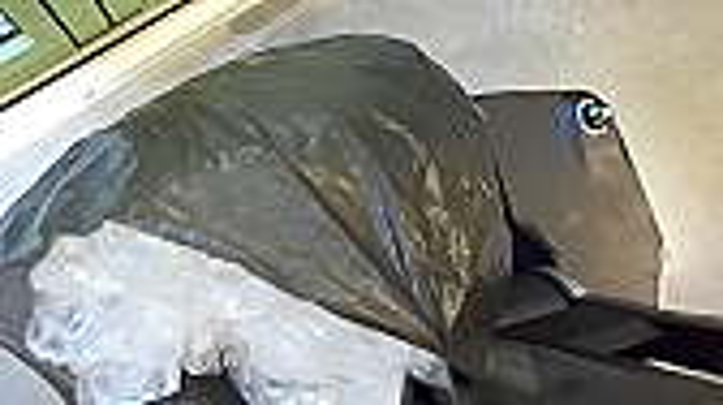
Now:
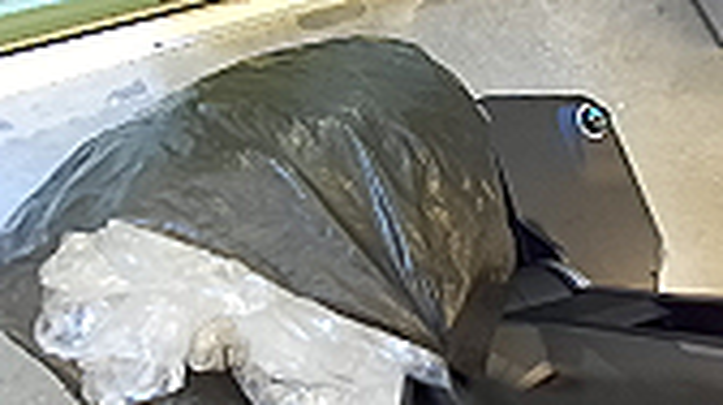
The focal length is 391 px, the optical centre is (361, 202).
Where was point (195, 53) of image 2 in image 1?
[131, 93]
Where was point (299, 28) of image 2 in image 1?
[233, 35]
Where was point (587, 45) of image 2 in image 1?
out of view
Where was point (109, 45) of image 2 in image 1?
[38, 109]
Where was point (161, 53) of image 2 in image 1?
[93, 104]
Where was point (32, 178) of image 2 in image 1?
hidden
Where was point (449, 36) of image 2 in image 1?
[397, 1]
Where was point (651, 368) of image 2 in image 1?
out of view
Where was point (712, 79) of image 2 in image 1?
out of view
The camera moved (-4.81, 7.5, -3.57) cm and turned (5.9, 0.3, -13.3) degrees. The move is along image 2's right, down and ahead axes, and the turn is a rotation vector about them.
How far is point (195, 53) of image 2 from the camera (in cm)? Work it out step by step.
Match in image 1: (131, 93)
Lens distortion: small
Without the rotation = (131, 93) rotated by (-5.9, -0.3, 13.3) degrees = (161, 86)
Shift in x = 161 - 195 = -34 px
Pixels from centre = 161 - 361 = -200 px
Depth = (focal length * move right - pixels from centre * move ahead) / shift = (391 * (-4.81) - (-200) * (-3.57)) / (-34) = (-1880.71 - 714) / (-34) = -2594.71 / (-34) = 76.3 cm
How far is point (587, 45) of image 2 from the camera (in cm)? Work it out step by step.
Match in image 1: out of view, so can't triangulate
Depth by eye ≈ 109.2 cm
